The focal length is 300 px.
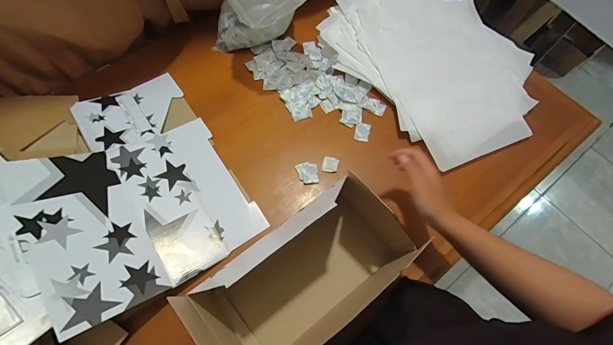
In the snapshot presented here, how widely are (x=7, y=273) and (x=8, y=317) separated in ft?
0.18

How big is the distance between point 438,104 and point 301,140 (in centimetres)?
28.3

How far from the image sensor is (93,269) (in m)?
0.43

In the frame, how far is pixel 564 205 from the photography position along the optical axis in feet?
4.26

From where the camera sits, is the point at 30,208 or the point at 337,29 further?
the point at 337,29

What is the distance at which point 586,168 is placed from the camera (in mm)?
1364

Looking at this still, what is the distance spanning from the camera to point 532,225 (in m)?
1.28

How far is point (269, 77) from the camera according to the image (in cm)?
65.7

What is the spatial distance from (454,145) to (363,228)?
0.804 ft

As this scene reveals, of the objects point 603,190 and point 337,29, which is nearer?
point 337,29

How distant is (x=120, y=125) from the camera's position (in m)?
0.58

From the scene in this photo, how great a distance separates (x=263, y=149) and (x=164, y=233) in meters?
0.23

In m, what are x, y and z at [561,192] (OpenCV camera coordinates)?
(1.123, 0.088, 1.324)

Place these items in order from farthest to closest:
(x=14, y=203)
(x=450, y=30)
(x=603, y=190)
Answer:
(x=603, y=190)
(x=450, y=30)
(x=14, y=203)

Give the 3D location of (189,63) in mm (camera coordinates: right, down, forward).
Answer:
(-263, -246, 677)

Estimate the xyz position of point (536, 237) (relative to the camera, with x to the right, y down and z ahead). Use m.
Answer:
(0.972, 0.274, 1.270)

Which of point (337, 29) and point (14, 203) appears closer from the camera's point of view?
point (14, 203)

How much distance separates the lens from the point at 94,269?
431 millimetres

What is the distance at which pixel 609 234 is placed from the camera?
1.25 meters

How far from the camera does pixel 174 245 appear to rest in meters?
0.50

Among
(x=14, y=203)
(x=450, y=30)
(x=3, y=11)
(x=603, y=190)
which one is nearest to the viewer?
(x=14, y=203)

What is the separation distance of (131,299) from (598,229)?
1.70 m

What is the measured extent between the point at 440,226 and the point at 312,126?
0.32m
